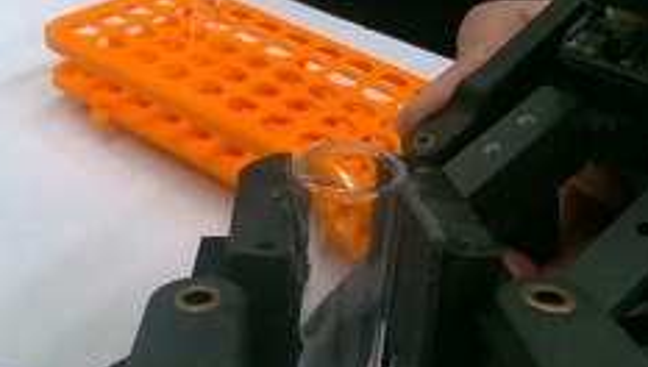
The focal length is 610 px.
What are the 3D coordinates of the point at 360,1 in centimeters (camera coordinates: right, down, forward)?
(6.5, -34.1, 114.9)

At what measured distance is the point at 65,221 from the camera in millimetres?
283

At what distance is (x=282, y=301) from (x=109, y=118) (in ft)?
0.92

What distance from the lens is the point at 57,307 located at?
24.4cm

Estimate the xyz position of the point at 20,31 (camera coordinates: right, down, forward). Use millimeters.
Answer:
(-217, -109, 416)

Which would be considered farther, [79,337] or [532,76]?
[79,337]

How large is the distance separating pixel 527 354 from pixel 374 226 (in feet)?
0.10

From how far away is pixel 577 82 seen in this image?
13.7 cm

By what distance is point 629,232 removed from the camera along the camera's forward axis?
0.11m

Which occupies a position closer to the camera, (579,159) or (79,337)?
(579,159)

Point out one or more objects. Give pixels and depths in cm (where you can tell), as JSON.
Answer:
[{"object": "orange rack", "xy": [243, 84], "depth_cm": 32.0}, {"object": "clear glass tube", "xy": [349, 268]}]

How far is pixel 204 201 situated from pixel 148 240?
4.0 cm

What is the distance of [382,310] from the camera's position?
0.09m

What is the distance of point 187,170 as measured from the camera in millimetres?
331

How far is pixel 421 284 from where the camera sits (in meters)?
0.08

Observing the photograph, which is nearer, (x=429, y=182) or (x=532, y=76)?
(x=429, y=182)

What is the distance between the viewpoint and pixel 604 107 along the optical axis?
0.13 meters

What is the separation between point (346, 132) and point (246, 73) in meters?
0.07
